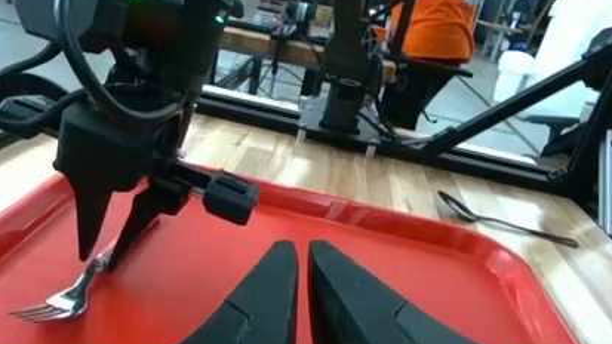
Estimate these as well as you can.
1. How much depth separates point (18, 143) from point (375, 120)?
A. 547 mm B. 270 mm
B
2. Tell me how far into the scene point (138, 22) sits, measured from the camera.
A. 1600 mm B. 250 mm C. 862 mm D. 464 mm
B
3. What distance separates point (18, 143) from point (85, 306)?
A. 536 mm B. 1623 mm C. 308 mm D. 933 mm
C
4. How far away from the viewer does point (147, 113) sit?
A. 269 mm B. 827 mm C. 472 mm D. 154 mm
A
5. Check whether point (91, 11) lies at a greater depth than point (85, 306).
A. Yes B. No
B
